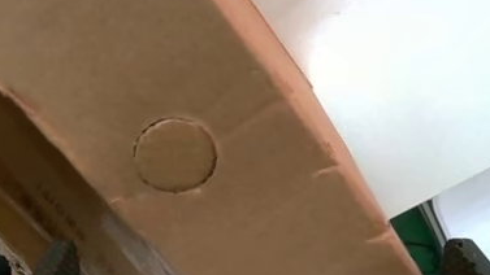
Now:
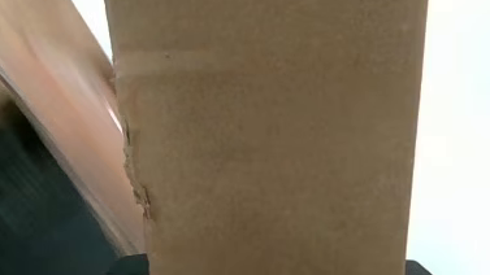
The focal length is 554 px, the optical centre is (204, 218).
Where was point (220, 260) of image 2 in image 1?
moved
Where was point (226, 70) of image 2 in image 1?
moved
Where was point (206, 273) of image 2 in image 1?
moved
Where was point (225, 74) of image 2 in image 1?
moved
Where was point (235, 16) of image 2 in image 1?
out of view
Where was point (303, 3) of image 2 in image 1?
out of view
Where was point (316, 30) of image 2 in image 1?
out of view
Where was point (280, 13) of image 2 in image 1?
out of view
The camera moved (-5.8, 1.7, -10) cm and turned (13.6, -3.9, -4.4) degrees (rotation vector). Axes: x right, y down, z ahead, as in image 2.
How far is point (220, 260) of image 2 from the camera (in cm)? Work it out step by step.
In image 1: it moved, so can't triangulate
Depth ≈ 11.4 cm
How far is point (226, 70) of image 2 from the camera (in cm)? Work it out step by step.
In image 1: it moved, so can't triangulate
Depth ≈ 9.9 cm
